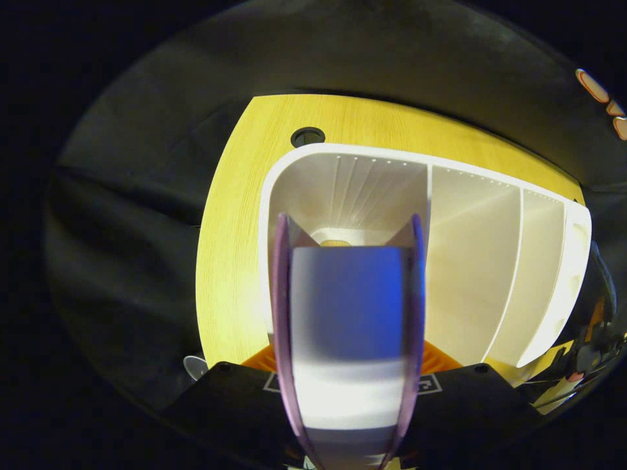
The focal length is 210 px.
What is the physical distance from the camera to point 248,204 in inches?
11.20

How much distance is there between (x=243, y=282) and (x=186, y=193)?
0.36 meters

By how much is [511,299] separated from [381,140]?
0.34 meters

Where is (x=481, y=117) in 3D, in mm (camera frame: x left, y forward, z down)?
(-309, 245, -274)

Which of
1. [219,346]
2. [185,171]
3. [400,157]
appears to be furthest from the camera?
[185,171]

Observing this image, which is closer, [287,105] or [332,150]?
[332,150]

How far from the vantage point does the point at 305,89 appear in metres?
0.31

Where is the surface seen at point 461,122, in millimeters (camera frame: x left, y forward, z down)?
(-304, 307, -290)

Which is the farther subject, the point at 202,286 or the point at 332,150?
the point at 202,286

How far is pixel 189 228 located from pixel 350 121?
540 millimetres

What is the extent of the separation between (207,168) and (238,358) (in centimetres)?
44.3

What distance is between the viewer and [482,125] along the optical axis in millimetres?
275

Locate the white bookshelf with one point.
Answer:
[477, 260]

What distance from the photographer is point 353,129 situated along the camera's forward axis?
320mm

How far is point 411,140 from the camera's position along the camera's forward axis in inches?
12.40

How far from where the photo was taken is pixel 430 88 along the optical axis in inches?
8.73

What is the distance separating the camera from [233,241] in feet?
0.90

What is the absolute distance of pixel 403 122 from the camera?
321mm
